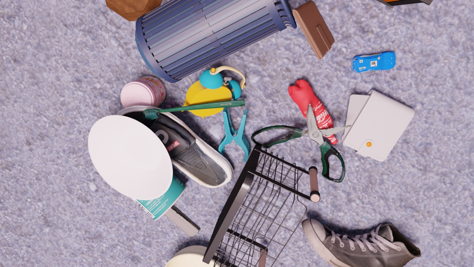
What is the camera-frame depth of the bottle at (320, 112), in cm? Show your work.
Edges: (295, 83), (335, 144)
Real size across the line of sight ≈ 13.8 cm
Size in the image = √((335 − 295)² + (144 − 83)²) = 73 px
Focal length ≈ 340 px
Depth = focal length × real size ÷ size in the image = 340 × 13.8 ÷ 73 = 64.3 cm
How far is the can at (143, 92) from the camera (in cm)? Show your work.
Edges: (120, 92), (166, 90)
Real size across the line of sight ≈ 9.0 cm
Size in the image = √((166 − 120)² + (92 − 90)²) = 46 px
Depth = focal length × real size ÷ size in the image = 340 × 9.0 ÷ 46 = 66.5 cm
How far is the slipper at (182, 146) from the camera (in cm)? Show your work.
Edges: (134, 106), (226, 184)
Real size across the line of sight ≈ 23.6 cm
Size in the image = √((226 − 134)² + (184 − 106)²) = 121 px
Depth = focal length × real size ÷ size in the image = 340 × 23.6 ÷ 121 = 66.3 cm
